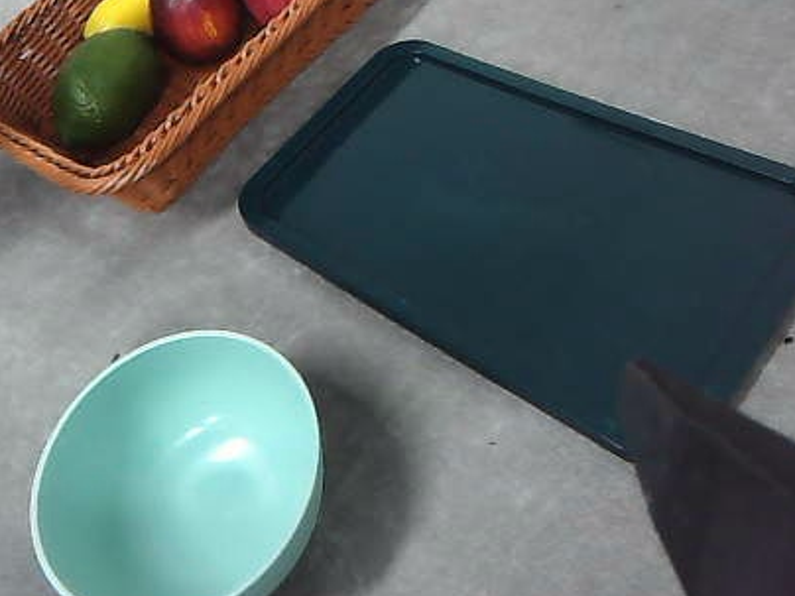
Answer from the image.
| distance from camera to the woven brown wicker basket | 51.2 cm |
| approx. length of the dark rectangular plastic tray | 27.0 cm |
| the pale teal ceramic bowl observed depth | 39.7 cm |
